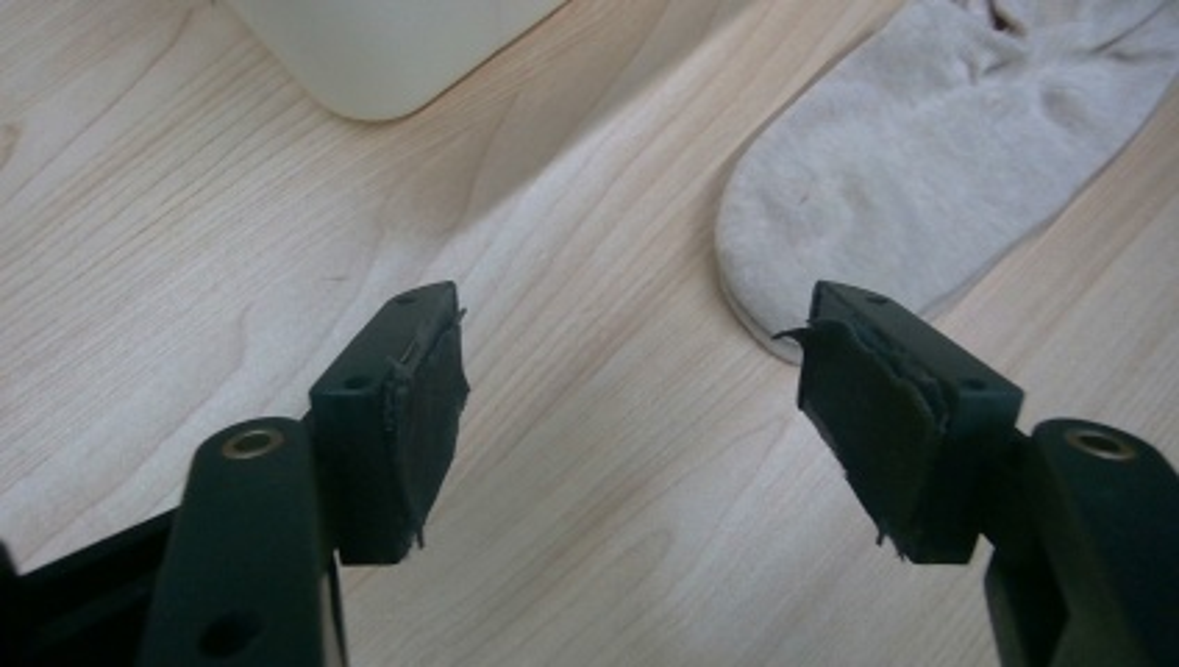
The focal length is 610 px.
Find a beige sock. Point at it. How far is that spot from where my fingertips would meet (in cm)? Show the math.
Where the fingertips would meet: pixel (643, 344), depth: about 11.2 cm
Beige sock: pixel (946, 137), depth: about 20.5 cm
Ahead = object depth - fingertip depth = 20.5 - 11.2 = 9.3 cm
Right of the fingertips: about 11.2 cm
Down from the fingertips: about -6.9 cm
Distance = sqrt(ahead^2 + right^2 + down^2) = sqrt(9.3^2 + 11.2^2 + (-6.9)^2) = 16.1 cm
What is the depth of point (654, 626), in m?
0.165
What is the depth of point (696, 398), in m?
0.180
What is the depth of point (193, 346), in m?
0.175
